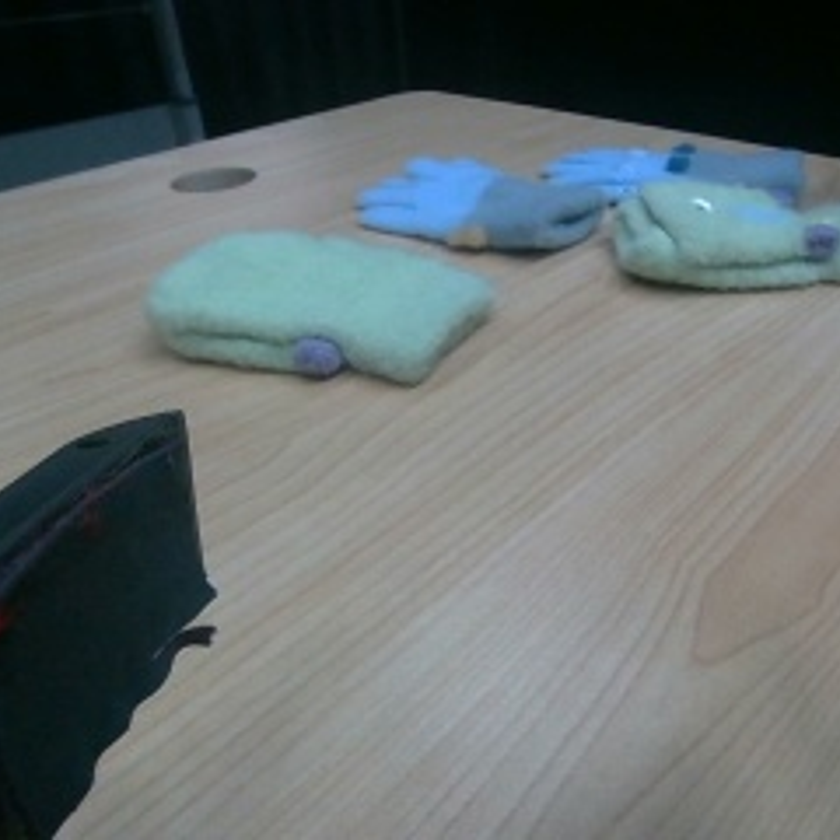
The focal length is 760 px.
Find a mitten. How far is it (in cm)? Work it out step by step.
Pixel: (285, 302)
Edges: (154, 281), (469, 330)
Apparent span = √((469 - 154)² + (330 - 281)²) = 319 px
Real span ≈ 11.2 cm
Distance from the camera = focal length · real span / apparent span = 760 · 11.2 / 319 = 26.7 cm
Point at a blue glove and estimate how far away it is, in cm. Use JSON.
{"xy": [449, 201], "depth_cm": 37.1}
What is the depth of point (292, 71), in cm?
169.3
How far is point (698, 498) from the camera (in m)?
0.199
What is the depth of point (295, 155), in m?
0.486
